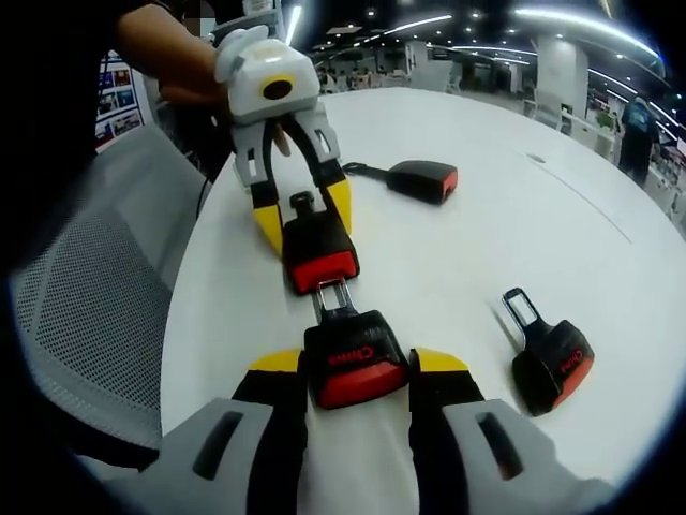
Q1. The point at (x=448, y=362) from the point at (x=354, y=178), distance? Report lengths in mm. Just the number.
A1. 277

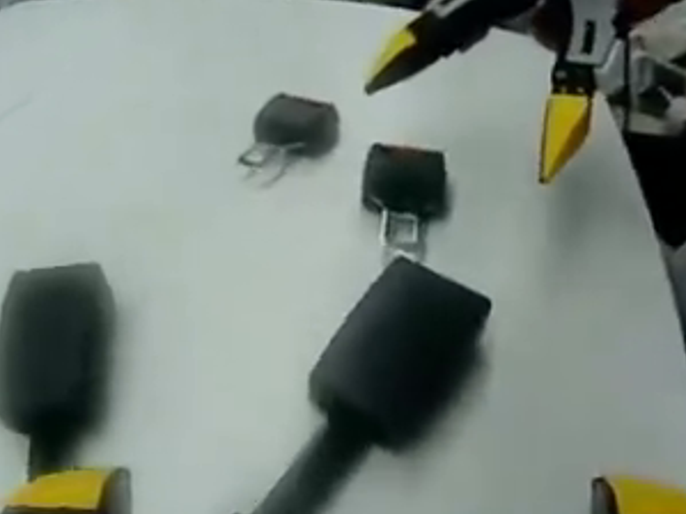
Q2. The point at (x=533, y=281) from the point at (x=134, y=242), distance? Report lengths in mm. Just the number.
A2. 231

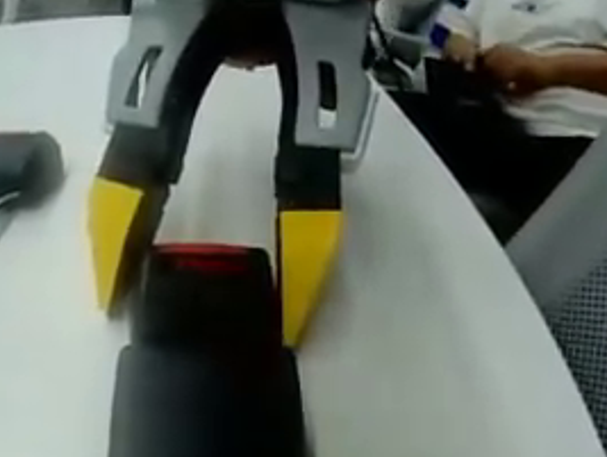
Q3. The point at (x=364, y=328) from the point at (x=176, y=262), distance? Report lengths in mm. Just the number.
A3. 81

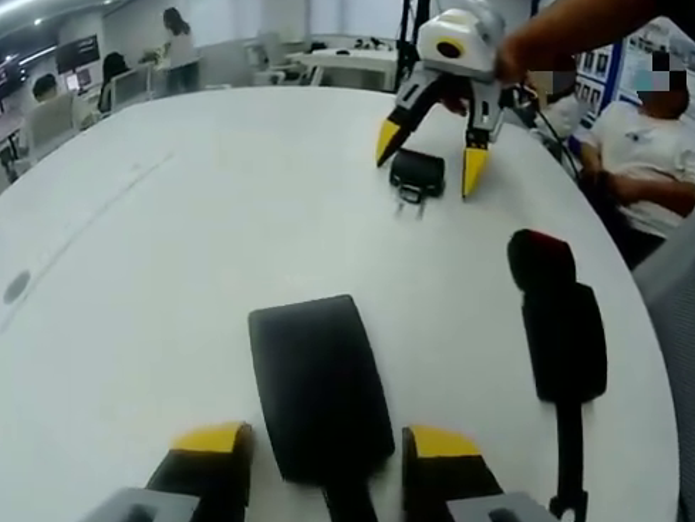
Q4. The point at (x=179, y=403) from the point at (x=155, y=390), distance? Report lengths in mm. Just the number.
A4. 17

